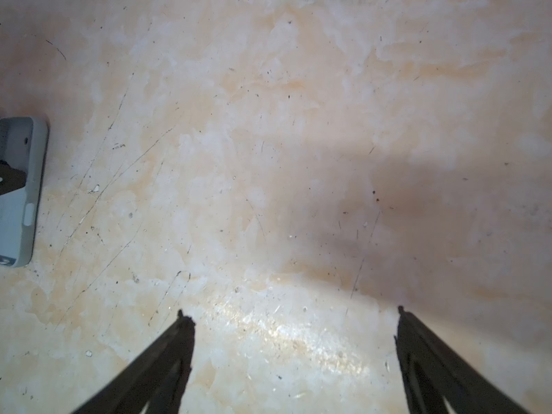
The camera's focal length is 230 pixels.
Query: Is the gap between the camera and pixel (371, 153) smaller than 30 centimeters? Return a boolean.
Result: True
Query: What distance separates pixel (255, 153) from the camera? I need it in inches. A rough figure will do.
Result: Close to 7 inches.
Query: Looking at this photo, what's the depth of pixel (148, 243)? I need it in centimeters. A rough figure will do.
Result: It's roughly 21 centimeters from the lens.
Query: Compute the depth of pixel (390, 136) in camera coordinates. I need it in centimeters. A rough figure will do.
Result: Looks like 15 centimeters.
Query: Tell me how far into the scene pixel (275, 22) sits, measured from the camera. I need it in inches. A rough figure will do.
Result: 7 inches from the camera.
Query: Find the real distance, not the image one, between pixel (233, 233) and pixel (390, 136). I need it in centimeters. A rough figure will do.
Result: About 13 centimeters apart.
